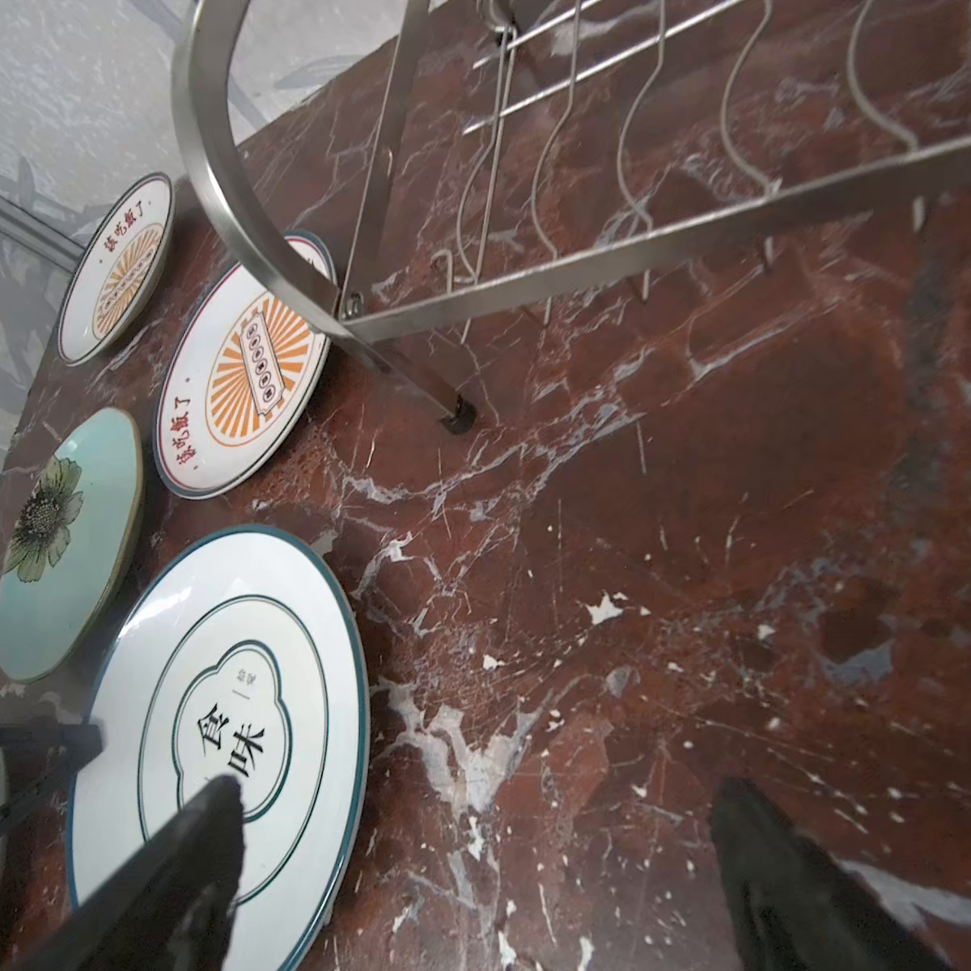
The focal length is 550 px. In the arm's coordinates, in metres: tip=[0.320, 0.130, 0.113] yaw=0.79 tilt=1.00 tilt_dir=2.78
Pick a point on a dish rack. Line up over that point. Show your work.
Dish rack: at (321, 301)
Where the gripper would land: (650, 776)
Gap right in the picture ≈ -0.069 m
Gap up in the picture ≈ 0.140 m
Picture right, in the arm's axes = (cos(yaw), sin(yaw)) = (cos(0.79), sin(0.79)) = (0.704, 0.710)
Picture up, in the arm's axes = (-sin(yaw), cos(yaw)) = (-0.710, 0.704)
Move = gap right × picture right + gap up × picture up = -0.069 × (0.704, 0.710) + 0.140 × (-0.710, 0.704) = (-0.148, 0.050) m
Target = tip + move = (0.320, 0.130) + (-0.148, 0.050) = (0.172, 0.180) m
Length of the move = √((-0.148)² + 0.050²) = 0.156 m
Lined up already (within 0.02 m)? 0.156 ≥ 0.02, so no
